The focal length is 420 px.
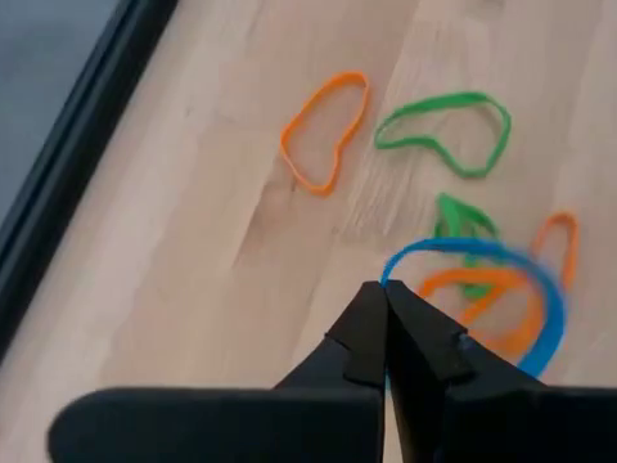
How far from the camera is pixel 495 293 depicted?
0.178 meters

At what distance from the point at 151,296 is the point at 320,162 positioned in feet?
0.380

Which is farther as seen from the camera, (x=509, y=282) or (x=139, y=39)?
(x=139, y=39)

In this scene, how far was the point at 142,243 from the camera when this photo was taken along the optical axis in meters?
0.241

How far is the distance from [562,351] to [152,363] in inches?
7.66

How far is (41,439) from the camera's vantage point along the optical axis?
0.743 ft

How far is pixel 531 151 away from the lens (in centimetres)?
19.1

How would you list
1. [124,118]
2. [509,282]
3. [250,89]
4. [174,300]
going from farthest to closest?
1. [124,118]
2. [250,89]
3. [174,300]
4. [509,282]

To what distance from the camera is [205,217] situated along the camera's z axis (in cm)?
23.4

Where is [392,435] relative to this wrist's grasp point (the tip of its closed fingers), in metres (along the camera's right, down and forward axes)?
(0.016, 0.068, 0.068)

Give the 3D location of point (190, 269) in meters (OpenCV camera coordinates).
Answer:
(-0.062, 0.020, 0.228)

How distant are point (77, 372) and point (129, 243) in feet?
0.238

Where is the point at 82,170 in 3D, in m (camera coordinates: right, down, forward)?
(-0.136, -0.037, 0.264)

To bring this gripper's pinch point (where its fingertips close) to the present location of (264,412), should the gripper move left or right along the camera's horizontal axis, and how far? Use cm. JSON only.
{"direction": "left", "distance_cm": 2.3}

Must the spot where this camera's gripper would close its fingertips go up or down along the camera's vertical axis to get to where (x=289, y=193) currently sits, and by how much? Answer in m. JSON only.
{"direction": "up", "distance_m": 0.040}

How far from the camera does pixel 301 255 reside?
21.1 cm

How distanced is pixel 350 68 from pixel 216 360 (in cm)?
17.1

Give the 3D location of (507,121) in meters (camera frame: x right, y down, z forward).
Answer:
(0.098, -0.054, 0.197)

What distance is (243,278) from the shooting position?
21.7 centimetres

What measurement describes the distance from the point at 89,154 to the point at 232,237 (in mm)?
113

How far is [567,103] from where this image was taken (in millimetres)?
191

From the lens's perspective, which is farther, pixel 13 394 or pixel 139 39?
pixel 139 39

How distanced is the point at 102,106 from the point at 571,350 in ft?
0.939

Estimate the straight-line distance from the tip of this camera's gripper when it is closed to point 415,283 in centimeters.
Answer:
8.8

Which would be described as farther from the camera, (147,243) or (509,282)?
(147,243)

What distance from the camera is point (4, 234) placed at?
0.250 m

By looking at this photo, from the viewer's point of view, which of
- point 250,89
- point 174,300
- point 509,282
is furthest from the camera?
point 250,89
